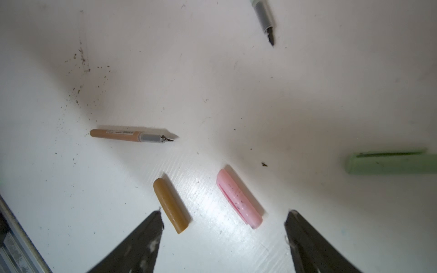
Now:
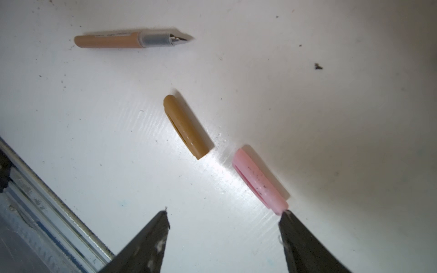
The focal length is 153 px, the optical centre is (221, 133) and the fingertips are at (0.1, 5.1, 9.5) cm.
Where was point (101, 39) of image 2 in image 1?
[111, 134]
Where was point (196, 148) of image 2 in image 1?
[177, 224]
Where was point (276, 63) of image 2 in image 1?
[236, 159]
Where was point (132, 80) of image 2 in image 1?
[130, 163]
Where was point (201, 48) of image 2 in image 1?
[184, 144]
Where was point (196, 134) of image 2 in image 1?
[178, 210]
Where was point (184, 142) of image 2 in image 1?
[168, 217]
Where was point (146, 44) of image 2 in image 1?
[143, 140]
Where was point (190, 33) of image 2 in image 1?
[176, 133]
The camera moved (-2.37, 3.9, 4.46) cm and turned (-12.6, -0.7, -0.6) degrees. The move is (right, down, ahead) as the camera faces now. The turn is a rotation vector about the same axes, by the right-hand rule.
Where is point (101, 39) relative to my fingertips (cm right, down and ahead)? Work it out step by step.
Same point in image 1: (111, 134)
Lens distortion: small, but non-square pixels can throw off triangulation
Depth ≈ 14.1 cm
Right of the camera ≈ -11.1 cm
Down from the camera ≈ -8.1 cm
From the fingertips = (right, down, depth) − fingertips = (-11.1, -8.1, 14.1) − (0.1, 5.1, 9.5) = (-11.2, -13.2, 4.6) cm
Would closing now pinch that exact spot? no
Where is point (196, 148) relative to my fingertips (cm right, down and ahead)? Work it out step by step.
Same point in image 1: (177, 224)
Lens distortion: small, but non-square pixels can throw off triangulation
Depth ≈ 13.2 cm
Right of the camera = (x − centre x) × depth / focal length = (196 − 221) × 13.2 / 153 = -2.2 cm
Down from the camera = (y − centre y) × depth / focal length = (148 − 133) × 13.2 / 153 = 1.3 cm
From the fingertips = (right, down, depth) − fingertips = (-2.2, 1.3, 13.2) − (0.1, 5.1, 9.5) = (-2.3, -3.8, 3.7) cm
Would closing now pinch that exact spot? no
